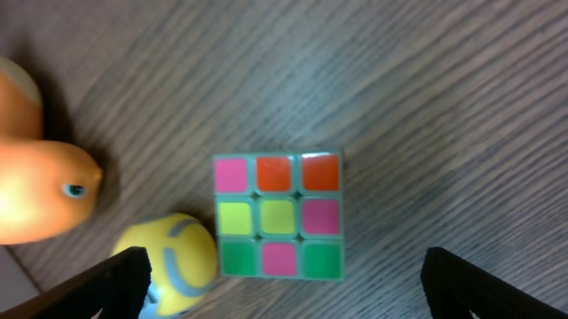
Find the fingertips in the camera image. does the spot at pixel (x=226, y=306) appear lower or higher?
Lower.
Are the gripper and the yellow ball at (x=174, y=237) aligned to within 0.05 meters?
No.
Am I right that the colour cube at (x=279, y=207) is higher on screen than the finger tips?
Yes.
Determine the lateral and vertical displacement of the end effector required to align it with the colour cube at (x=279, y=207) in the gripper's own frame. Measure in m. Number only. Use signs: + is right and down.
-0.001, -0.001
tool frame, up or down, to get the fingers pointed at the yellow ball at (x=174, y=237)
down
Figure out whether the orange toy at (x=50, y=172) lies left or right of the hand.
left
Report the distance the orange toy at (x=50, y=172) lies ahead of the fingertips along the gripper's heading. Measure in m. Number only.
0.070
